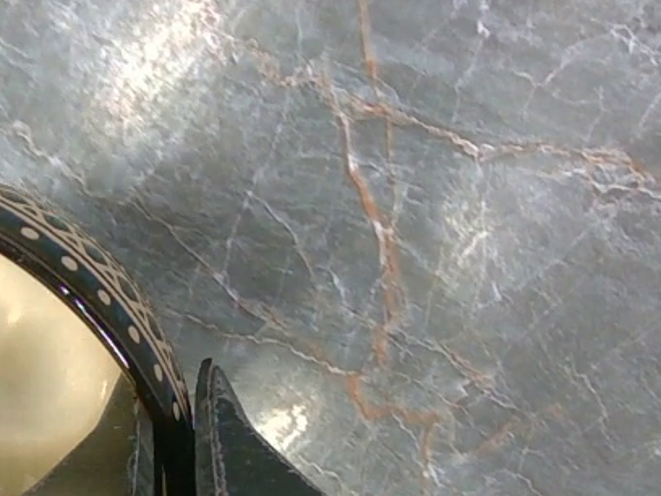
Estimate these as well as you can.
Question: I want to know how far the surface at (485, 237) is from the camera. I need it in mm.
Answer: 181 millimeters

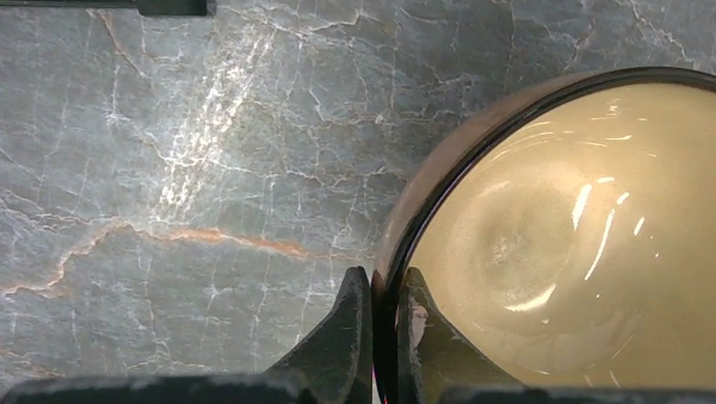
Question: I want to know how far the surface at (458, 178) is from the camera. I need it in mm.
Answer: 111 millimeters

